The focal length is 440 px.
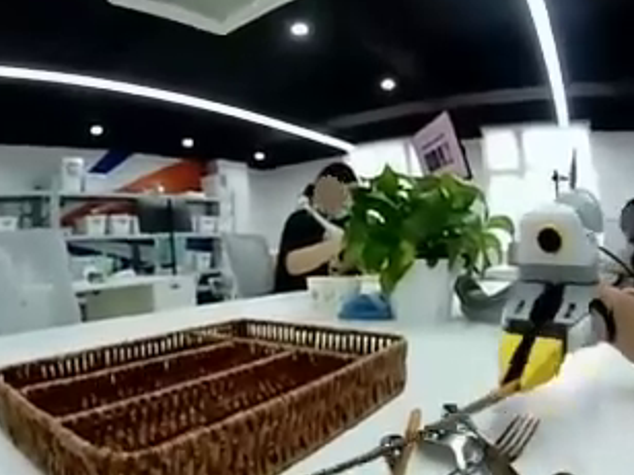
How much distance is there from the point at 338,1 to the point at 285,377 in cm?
305.2

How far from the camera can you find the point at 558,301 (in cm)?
30.6

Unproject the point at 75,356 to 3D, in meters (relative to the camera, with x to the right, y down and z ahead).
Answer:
(-0.196, 0.095, 0.306)

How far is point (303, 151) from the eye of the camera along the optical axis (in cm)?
553.0

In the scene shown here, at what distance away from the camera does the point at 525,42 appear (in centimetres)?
321.6

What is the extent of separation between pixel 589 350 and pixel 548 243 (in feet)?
0.676

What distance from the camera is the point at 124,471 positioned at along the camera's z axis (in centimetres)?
14.9

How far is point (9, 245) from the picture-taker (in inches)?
33.27

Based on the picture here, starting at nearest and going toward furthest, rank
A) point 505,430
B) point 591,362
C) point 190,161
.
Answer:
1. point 505,430
2. point 591,362
3. point 190,161

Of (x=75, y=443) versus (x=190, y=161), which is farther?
(x=190, y=161)

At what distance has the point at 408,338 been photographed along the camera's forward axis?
0.512 meters

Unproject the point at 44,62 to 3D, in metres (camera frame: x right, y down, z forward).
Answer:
(-2.062, -1.514, 2.810)

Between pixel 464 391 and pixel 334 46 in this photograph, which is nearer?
pixel 464 391

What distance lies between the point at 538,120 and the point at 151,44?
12.204 ft

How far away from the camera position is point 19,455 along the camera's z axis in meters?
0.202

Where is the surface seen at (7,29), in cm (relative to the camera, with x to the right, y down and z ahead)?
(-202.7, -159.5, 225.2)

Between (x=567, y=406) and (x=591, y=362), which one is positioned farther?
(x=591, y=362)

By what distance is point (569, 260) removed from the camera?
29.9 cm

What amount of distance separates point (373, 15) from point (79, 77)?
244.3cm

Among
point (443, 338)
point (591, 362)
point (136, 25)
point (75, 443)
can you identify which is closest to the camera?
point (75, 443)

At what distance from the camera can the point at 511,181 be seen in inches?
166.23

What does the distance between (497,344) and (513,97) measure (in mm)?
4310

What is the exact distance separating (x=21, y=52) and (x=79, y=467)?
354.0 centimetres
